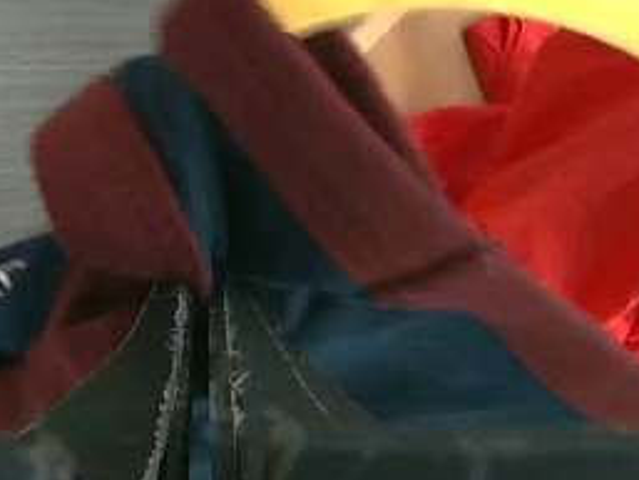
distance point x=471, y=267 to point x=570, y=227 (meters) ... 0.399
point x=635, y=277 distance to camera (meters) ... 0.511
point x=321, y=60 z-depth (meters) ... 0.133
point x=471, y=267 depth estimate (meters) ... 0.136
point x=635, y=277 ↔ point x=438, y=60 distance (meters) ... 0.182
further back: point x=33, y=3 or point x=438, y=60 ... point x=438, y=60
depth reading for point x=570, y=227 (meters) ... 0.520
